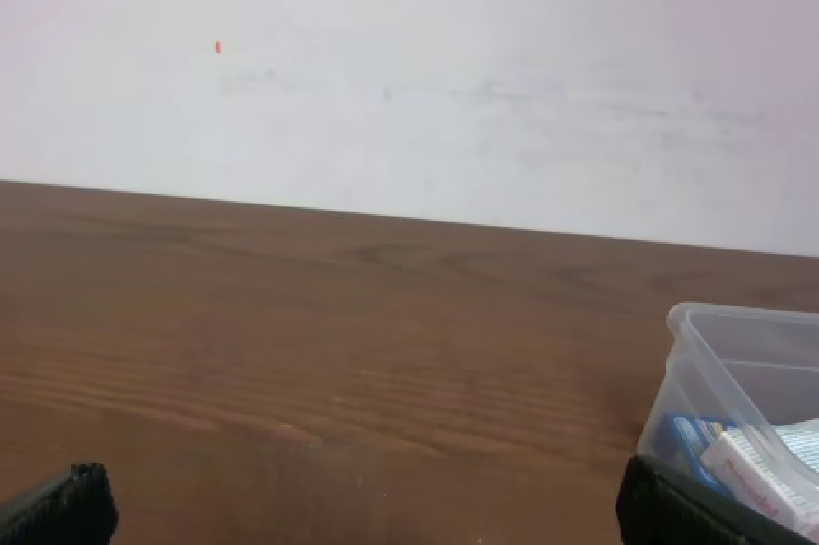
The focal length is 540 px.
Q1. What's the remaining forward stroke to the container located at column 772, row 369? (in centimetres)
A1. About 19.6 centimetres, forward only.

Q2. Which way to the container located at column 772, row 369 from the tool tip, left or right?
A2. Right, as far as I can tell.

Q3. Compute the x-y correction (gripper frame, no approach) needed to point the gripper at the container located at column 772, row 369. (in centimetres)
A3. Shift 25.1 centimetres to the right and 10.6 centimetres down.

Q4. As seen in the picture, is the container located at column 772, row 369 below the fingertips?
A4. No.

